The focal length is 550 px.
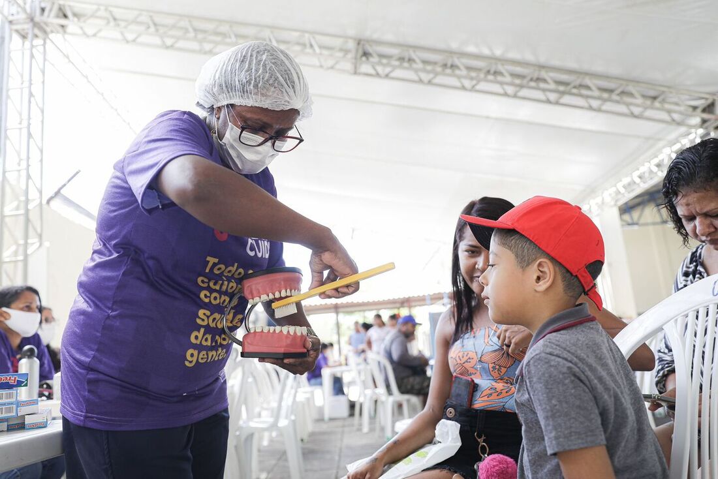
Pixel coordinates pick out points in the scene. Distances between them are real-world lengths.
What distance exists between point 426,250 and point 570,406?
49.3 ft

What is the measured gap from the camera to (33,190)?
6.10 metres

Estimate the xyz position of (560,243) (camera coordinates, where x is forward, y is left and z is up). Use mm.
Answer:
(1003, -368, -8)

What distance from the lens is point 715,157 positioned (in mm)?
1416

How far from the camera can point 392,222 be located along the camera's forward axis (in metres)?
13.2

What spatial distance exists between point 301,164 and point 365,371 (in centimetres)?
393

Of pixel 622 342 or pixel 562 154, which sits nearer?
pixel 622 342

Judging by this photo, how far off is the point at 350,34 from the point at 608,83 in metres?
2.98

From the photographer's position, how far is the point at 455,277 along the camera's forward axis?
1873mm

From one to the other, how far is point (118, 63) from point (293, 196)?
5.28 m

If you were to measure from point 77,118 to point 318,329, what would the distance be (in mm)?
9975

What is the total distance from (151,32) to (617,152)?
6.43 m

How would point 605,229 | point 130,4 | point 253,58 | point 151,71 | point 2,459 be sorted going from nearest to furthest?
point 2,459, point 253,58, point 130,4, point 151,71, point 605,229

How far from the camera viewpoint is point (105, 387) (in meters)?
1.03

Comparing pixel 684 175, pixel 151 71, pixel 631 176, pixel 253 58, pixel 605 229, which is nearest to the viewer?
pixel 253 58

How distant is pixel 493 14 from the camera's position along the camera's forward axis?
4.98 metres

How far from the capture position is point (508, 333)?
1355 mm

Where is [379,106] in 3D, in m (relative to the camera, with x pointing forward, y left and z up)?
(7.03, -0.26, 1.71)

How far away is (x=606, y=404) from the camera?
2.84 feet

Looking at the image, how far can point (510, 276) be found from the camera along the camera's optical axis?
1.04 meters

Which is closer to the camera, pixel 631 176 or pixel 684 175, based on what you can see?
pixel 684 175

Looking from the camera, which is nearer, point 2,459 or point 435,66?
point 2,459

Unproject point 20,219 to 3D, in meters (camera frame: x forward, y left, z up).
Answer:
(6.04, 3.72, 0.22)
